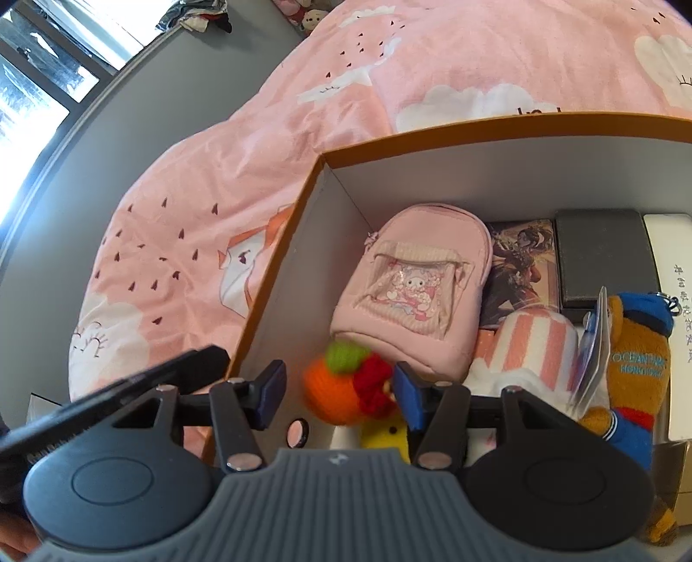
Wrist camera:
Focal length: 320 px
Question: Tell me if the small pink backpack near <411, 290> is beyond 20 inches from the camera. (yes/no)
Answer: No.

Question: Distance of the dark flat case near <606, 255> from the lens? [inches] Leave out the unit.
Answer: 6.1

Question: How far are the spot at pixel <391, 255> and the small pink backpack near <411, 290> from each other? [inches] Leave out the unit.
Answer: 1.1

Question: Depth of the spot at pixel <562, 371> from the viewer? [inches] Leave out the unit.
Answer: 4.9

